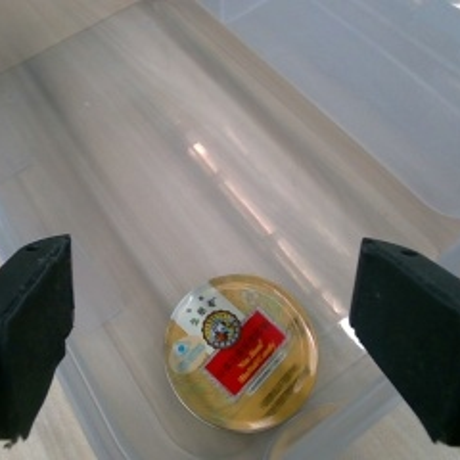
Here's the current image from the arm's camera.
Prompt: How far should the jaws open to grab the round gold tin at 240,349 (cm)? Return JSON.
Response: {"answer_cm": 6.7}

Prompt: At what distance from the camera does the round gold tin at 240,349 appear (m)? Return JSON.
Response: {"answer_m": 0.187}

